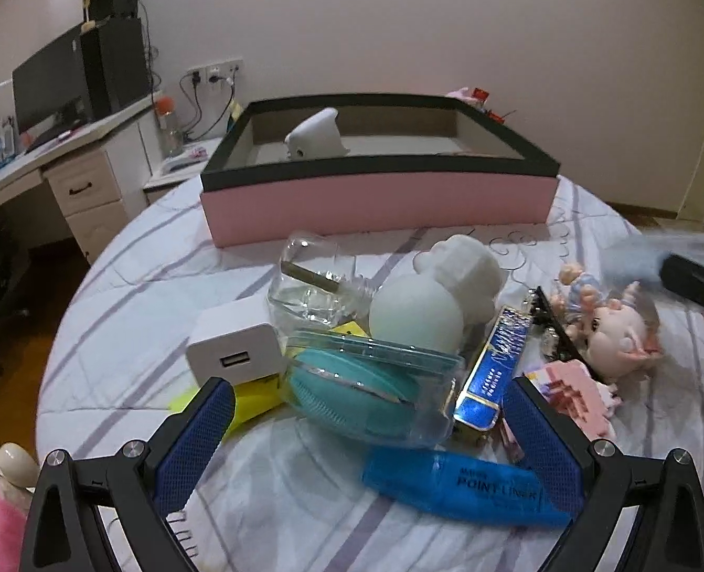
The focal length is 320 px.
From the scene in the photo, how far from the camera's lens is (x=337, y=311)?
17.2 cm

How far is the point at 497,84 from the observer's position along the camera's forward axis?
45.56 inches

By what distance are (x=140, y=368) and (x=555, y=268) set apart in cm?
27.4

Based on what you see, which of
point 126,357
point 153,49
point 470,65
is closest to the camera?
point 126,357

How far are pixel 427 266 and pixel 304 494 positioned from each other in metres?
0.115

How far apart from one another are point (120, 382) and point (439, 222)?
9.31 inches

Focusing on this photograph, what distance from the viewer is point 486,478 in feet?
0.320

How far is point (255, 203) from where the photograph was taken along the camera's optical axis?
0.203 m

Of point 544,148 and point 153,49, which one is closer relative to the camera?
point 153,49

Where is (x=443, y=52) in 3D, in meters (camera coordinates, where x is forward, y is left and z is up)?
(1.055, -0.372, 0.980)

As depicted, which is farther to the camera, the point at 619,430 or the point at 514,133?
the point at 514,133

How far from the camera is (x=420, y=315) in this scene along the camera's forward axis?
136mm

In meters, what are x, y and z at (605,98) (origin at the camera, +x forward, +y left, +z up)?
(1.154, -1.407, 1.063)

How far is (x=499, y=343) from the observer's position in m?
0.145

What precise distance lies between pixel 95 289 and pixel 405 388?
230 millimetres

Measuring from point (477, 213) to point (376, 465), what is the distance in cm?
19.6

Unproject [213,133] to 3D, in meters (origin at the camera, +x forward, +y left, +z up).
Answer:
(1.180, 0.596, 0.648)

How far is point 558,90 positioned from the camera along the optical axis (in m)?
1.155

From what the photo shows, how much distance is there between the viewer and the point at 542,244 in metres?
0.221

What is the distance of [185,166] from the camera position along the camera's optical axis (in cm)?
100.3

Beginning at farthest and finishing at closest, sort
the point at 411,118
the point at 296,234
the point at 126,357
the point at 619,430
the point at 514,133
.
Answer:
the point at 411,118 → the point at 514,133 → the point at 296,234 → the point at 126,357 → the point at 619,430

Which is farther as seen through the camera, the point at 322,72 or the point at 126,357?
the point at 322,72

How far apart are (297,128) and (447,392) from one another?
0.263 metres
